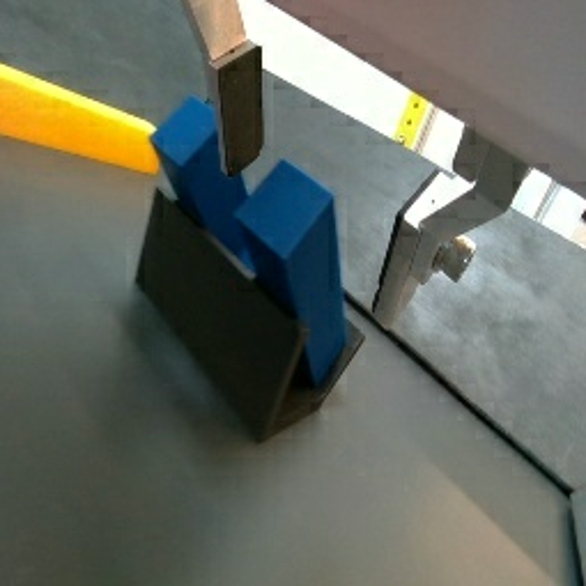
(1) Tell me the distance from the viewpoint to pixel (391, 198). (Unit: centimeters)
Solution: 45.1 cm
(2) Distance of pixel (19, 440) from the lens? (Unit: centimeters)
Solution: 11.8 cm
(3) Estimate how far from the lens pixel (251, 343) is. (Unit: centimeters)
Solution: 17.3 cm
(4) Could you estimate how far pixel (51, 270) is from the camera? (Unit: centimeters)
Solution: 19.5 cm
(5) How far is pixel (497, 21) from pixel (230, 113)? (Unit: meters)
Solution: 0.107 m
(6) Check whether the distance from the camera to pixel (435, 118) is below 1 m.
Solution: yes
